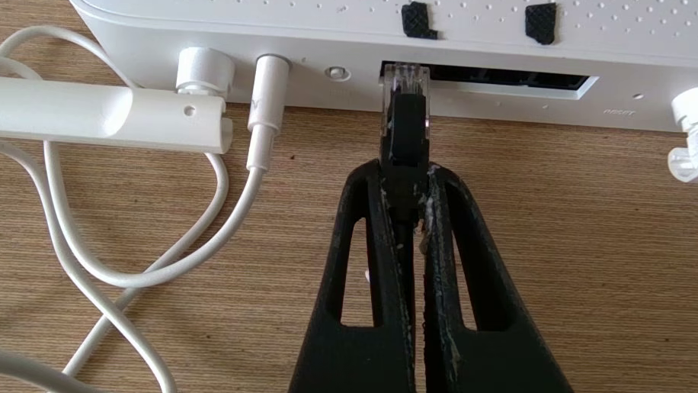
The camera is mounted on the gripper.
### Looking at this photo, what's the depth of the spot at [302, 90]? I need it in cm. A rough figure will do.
Close to 14 centimetres.

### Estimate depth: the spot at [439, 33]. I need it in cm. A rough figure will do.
12 centimetres.

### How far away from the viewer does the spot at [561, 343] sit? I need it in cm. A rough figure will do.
Estimated at 13 centimetres.

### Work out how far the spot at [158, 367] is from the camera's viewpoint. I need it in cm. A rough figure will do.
11 centimetres from the camera.

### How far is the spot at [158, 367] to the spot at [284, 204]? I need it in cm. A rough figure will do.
Looks like 5 centimetres.

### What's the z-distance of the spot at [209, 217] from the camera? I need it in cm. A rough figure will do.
The depth is 13 centimetres.

